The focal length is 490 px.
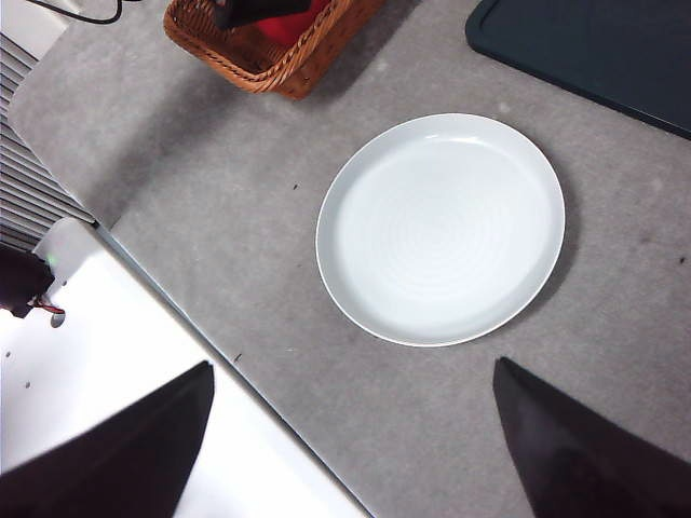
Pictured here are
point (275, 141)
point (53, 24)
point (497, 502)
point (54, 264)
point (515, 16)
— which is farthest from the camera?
point (53, 24)

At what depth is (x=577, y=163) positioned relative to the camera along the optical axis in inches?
13.94

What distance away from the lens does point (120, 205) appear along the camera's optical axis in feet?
1.706

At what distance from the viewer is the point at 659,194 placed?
32.7cm

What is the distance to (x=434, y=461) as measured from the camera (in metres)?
0.326

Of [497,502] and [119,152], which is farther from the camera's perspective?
[119,152]

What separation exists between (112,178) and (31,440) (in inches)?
10.84

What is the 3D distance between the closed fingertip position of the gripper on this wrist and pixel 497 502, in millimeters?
237

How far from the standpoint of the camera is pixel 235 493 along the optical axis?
1.214ft

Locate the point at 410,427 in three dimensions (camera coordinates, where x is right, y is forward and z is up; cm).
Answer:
(3.9, 33.8, -11.8)

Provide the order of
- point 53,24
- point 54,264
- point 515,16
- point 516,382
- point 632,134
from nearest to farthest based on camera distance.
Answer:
point 516,382
point 632,134
point 515,16
point 54,264
point 53,24

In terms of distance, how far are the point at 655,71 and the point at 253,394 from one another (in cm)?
38.8

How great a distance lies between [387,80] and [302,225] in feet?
0.502

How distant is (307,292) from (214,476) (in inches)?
6.26

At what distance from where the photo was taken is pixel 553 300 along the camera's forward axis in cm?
33.0

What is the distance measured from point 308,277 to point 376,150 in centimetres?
12.1

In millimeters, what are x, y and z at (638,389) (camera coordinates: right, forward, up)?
(172, 296, -80)

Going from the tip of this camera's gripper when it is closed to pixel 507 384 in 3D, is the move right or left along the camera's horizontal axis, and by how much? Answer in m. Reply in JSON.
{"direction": "right", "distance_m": 0.034}

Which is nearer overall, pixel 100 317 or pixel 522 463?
pixel 522 463

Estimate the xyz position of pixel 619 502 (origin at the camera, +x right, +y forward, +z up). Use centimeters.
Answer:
(4.0, 7.4, -3.7)

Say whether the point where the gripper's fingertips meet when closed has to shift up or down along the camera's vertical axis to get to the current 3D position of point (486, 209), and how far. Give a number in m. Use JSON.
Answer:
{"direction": "up", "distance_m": 0.065}

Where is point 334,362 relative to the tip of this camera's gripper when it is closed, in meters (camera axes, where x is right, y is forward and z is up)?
(-0.016, 0.251, -0.051)

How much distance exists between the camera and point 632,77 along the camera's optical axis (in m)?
0.354

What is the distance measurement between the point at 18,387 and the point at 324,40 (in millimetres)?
453

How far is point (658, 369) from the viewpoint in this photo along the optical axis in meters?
0.296

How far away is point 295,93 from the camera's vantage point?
0.460 metres

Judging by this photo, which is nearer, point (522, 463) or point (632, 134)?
point (522, 463)
